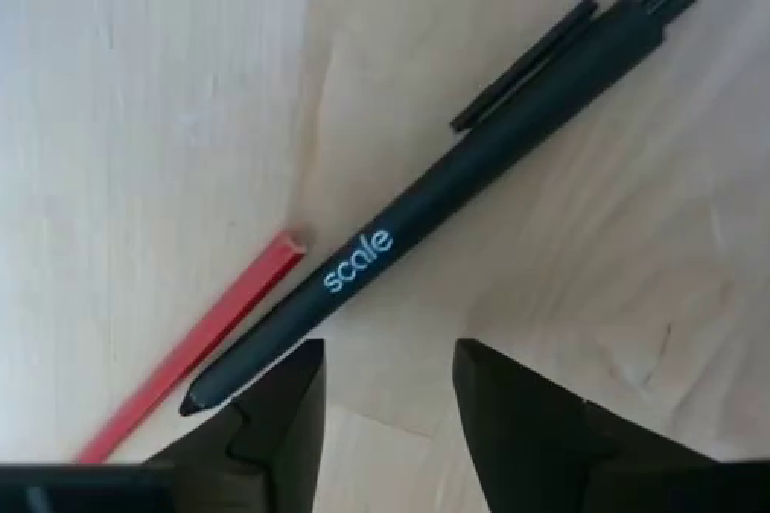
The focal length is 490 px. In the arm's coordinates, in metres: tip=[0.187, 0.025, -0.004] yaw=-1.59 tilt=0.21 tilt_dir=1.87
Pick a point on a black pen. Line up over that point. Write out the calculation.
Black pen: pixel (390, 242)
Where the gripper would land: (402, 328)
Error right in the image: about -0.002 m
Error up in the image: about 0.026 m
Image right, in the arm's axes = (cos(yaw), sin(yaw)) = (cos(-1.59), sin(-1.59)) = (-0.019, -1.000)
Image up, in the arm's axes = (-sin(yaw), cos(yaw)) = (1.000, -0.019)
Move = error right * image right + error up * image up = -0.002 * (-0.019, -1.000) + 0.026 * (1.000, -0.019) = (0.026, 0.002) m
Target = tip + move = (0.187, 0.025) + (0.026, 0.002) = (0.213, 0.027) m
Length of the move = sqrt(0.026^2 + 0.002^2) = 0.026 m
Lined up before moving (within 0.02 m)? 0.026 >= 0.02, so no
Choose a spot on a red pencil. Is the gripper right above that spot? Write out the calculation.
Red pencil: pixel (195, 350)
Where the gripper would land: (402, 328)
Error right in the image: about -0.059 m
Error up in the image: about -0.014 m
Image right, in the arm's axes = (cos(yaw), sin(yaw)) = (cos(-1.59), sin(-1.59)) = (-0.019, -1.000)
Image up, in the arm's axes = (-sin(yaw), cos(yaw)) = (1.000, -0.019)
Move = error right * image right + error up * image up = -0.059 * (-0.019, -1.000) + (-0.014) * (1.000, -0.019) = (-0.013, 0.059) m
Target = tip + move = (0.187, 0.025) + (-0.013, 0.059) = (0.174, 0.084) m
Length of the move = sqrt((-0.013)^2 + 0.059^2) = 0.060 m
Lined up (within 0.02 m)? 0.060 >= 0.02, so no
